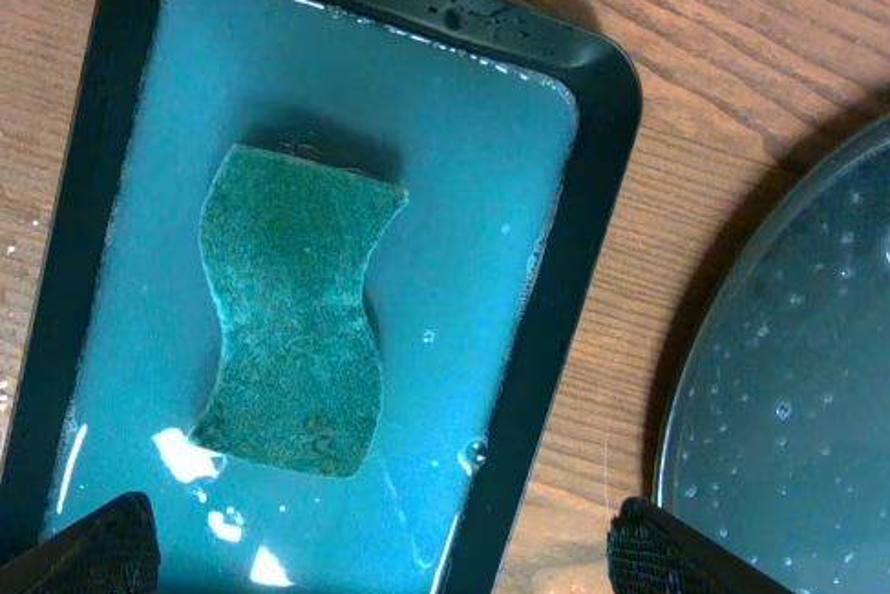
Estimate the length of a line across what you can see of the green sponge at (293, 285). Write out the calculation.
Real size ≈ 11.4 cm
Opposite edges: (271, 464), (310, 162)
Size in the image = sqrt((310 - 271)^2 + (464 - 162)^2) = 305 px
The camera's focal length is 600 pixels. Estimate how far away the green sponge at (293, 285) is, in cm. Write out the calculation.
Distance from the camera = focal length * real size / size in the image = 600 * 11.4 / 305 = 22.4 cm
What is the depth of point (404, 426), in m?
0.26
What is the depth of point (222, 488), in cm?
25.3
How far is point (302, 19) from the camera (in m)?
0.23
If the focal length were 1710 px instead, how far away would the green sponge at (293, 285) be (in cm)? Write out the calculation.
Distance from the camera = focal length * real size / size in the image = 1710 * 11.4 / 305 = 63.9 cm
